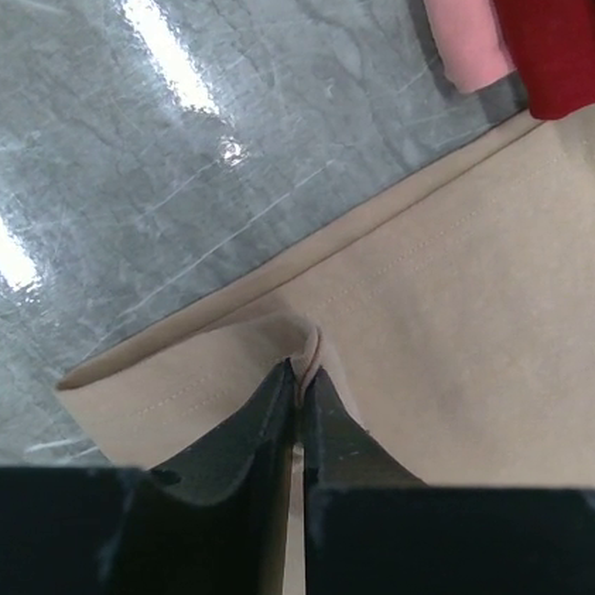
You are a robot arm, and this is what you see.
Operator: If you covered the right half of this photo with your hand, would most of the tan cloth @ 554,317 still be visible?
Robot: no
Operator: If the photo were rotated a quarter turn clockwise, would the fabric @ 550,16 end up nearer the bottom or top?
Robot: bottom
